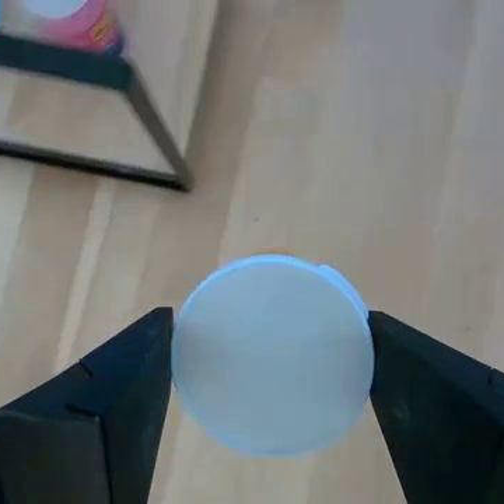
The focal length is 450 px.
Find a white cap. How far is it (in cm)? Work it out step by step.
Location: (273, 352)
Endpoints: (273, 255), (273, 454)
Apparent size = 454 − 255 = 199 px
Actual size ≈ 4.3 cm
Distance = focal length × actual size ÷ apparent size = 450 × 4.3 ÷ 199 = 9.7 cm
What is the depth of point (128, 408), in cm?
7.2
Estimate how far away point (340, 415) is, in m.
0.10
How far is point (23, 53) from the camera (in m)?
0.14
